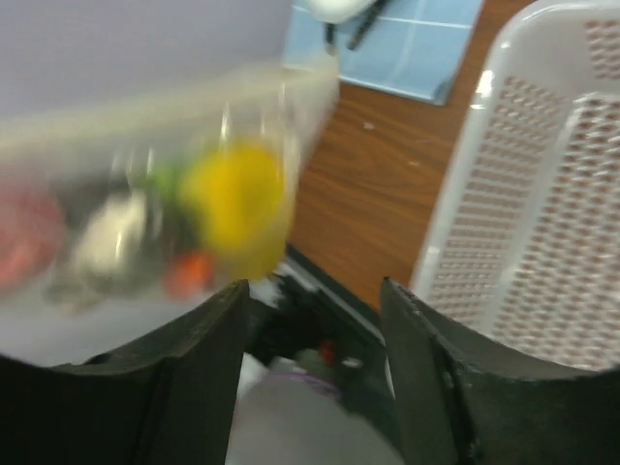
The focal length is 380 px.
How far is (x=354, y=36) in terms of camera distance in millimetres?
496

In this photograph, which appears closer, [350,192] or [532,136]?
[532,136]

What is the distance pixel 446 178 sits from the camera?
0.425m

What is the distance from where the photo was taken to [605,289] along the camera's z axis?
1.048 feet

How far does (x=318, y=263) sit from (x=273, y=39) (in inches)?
14.72

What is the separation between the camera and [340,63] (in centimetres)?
52.1

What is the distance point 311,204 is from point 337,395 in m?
0.288

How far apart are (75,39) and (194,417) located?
55.9 cm

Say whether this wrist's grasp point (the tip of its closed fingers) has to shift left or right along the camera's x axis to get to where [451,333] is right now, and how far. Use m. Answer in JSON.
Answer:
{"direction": "right", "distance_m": 0.033}

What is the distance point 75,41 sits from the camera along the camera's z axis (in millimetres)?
472

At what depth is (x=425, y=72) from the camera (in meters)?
0.431

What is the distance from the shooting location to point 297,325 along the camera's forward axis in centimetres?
52.1

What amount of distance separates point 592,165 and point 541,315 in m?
0.142

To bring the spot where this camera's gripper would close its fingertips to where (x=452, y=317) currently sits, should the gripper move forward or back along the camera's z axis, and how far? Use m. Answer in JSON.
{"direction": "forward", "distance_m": 0.222}

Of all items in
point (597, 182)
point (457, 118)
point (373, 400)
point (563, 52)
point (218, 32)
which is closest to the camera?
point (563, 52)

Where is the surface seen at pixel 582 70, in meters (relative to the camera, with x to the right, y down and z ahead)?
(0.210, -0.133, 0.298)

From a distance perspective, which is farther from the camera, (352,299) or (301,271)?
(301,271)

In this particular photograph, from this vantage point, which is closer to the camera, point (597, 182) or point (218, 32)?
point (597, 182)

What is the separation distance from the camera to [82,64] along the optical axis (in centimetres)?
48.9

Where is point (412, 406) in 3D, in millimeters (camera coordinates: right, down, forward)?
(25, 44, 99)

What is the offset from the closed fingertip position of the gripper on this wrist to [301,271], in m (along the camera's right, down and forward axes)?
(-0.025, 0.036, 0.469)

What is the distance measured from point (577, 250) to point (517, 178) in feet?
0.268

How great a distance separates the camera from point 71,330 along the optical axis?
0.640 meters

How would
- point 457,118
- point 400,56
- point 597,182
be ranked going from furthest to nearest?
point 400,56
point 457,118
point 597,182

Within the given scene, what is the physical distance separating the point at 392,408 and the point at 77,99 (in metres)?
0.583

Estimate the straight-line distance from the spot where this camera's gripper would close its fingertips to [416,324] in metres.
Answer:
0.060

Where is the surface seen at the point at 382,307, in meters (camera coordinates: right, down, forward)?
(0.024, 0.026, 0.142)
